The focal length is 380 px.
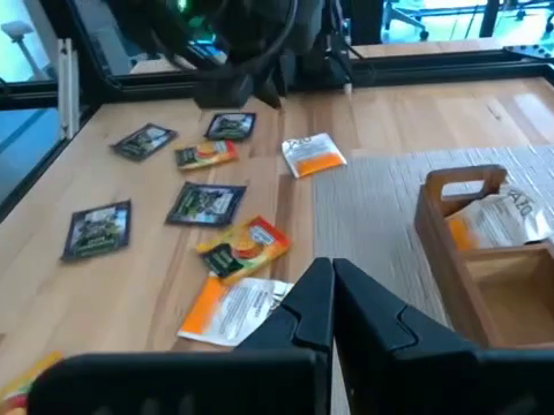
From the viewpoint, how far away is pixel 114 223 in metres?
0.413

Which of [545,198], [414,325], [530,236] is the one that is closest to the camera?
[414,325]

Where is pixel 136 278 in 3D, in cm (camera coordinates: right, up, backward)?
(-12.9, -6.6, -35.7)

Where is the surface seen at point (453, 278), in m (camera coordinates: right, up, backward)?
(0.133, -0.054, -0.276)

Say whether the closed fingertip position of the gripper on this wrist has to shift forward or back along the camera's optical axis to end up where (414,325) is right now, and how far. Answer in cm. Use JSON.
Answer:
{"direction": "back", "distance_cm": 4.2}

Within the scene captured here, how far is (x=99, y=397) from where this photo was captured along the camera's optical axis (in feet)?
0.122

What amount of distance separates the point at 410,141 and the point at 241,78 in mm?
235

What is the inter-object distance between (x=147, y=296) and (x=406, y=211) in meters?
0.261

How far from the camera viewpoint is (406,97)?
55.5 cm

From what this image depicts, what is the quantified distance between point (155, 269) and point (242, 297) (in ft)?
0.319

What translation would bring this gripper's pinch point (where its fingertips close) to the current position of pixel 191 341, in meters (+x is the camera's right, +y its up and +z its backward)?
(-0.085, -0.087, -0.193)

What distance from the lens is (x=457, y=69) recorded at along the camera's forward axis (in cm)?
57.4

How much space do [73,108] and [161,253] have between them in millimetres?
336

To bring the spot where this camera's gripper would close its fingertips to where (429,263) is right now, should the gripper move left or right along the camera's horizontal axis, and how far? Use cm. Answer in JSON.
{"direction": "right", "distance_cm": 11.7}

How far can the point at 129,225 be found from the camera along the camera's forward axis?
1.353 ft

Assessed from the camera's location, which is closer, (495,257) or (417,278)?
(495,257)

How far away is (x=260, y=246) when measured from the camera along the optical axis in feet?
1.186

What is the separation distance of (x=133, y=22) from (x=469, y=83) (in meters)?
0.501

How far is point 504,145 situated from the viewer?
442mm

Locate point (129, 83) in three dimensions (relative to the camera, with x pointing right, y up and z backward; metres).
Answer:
(-0.247, 0.210, -0.653)

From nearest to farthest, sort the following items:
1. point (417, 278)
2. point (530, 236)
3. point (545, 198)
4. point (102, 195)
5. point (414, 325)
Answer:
point (414, 325) < point (530, 236) < point (417, 278) < point (545, 198) < point (102, 195)

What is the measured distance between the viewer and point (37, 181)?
492 mm

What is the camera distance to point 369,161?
0.448m

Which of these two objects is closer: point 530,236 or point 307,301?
point 307,301

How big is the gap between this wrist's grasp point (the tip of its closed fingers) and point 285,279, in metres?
0.232

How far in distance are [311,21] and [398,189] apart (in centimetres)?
19.3

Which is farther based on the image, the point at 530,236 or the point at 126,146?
the point at 126,146
